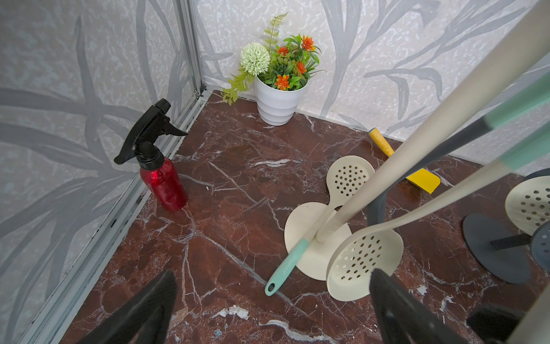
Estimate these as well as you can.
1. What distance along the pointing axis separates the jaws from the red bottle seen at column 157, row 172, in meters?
About 0.192m along the axis.
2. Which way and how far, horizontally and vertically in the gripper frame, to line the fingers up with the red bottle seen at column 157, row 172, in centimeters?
Shift 17.2cm left and 4.3cm down.
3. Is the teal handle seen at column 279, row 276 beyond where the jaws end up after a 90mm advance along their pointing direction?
yes
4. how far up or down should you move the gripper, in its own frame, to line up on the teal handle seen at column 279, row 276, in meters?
It's 0.203m down in the gripper's frame.
